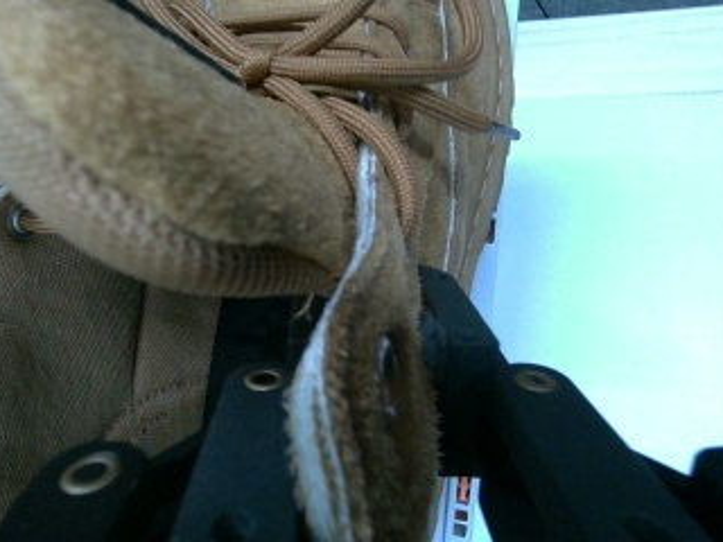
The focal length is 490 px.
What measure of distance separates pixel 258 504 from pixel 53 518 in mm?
22

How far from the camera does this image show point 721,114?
0.332m

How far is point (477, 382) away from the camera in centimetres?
7.8

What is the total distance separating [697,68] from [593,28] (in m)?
0.072

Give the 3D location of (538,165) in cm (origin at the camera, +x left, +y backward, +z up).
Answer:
(-12.4, -35.3, 7.4)

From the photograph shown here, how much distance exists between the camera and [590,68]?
0.355 meters

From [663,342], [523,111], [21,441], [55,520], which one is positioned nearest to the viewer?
[55,520]

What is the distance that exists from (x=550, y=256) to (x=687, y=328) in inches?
3.70

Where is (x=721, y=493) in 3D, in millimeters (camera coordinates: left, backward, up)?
(-40, -58, -25)

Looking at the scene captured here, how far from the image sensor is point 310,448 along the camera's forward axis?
5.9 cm

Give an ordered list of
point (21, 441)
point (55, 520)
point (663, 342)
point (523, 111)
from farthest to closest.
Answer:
point (523, 111) → point (663, 342) → point (21, 441) → point (55, 520)

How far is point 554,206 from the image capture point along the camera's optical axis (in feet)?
1.145

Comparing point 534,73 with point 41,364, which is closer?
point 41,364

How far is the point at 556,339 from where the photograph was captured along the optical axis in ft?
1.123

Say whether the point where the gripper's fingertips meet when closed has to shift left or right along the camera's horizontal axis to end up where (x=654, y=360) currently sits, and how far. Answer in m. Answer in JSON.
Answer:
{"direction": "right", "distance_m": 0.188}

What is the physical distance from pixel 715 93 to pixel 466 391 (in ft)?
1.179

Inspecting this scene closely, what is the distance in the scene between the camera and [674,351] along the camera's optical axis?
328mm

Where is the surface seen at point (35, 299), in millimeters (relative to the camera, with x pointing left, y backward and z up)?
(61, -88, -5)

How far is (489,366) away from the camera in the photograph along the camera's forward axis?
3.12 inches

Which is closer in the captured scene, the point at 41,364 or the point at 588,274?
the point at 41,364

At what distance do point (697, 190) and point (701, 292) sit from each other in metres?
0.066

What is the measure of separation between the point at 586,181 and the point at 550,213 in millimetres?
31

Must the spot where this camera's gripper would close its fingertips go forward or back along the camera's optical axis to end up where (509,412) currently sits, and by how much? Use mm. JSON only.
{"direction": "back", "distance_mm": 44}

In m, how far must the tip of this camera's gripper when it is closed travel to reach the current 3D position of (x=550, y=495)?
0.063

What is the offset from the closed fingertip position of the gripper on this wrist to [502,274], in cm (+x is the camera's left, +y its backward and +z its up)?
(-9.8, -24.0, 0.4)

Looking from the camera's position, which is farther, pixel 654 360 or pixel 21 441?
pixel 654 360

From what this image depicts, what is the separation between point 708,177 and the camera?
1.085 ft
